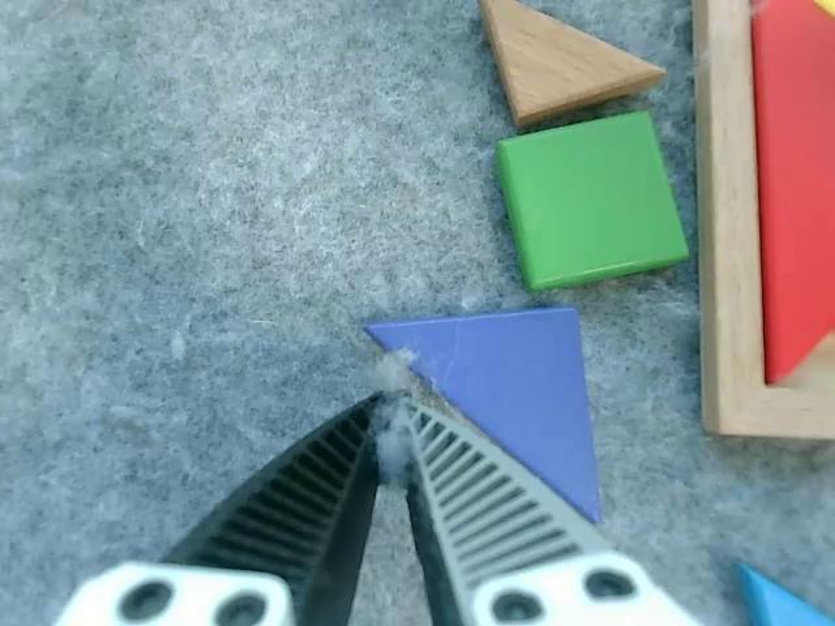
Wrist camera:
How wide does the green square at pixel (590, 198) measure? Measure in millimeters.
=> 36 millimeters.
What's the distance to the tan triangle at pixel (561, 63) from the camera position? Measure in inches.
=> 5.3 inches.
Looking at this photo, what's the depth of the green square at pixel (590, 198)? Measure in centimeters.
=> 13.0 centimeters.
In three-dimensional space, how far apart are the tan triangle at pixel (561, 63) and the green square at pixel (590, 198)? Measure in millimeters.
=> 32 millimeters.
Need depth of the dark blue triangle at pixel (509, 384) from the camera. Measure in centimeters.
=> 12.7 centimeters.
